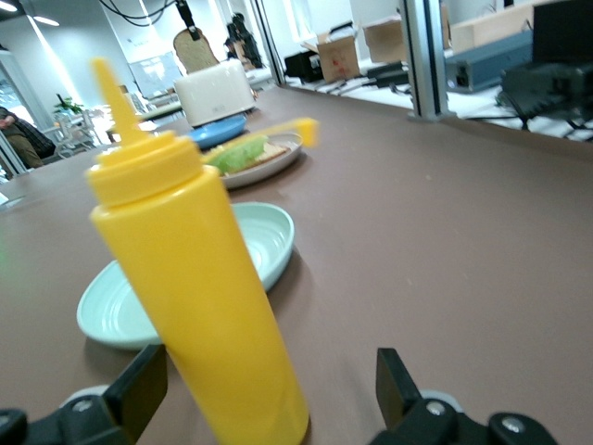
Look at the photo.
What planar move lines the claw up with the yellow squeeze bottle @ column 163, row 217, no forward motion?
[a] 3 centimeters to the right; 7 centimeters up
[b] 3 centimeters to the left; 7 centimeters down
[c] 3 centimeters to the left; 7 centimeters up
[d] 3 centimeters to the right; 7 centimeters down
c

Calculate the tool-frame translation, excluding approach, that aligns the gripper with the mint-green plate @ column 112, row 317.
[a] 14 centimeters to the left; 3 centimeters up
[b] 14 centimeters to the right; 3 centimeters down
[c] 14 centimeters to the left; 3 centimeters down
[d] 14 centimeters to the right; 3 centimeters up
c

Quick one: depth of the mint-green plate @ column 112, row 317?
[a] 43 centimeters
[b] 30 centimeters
b

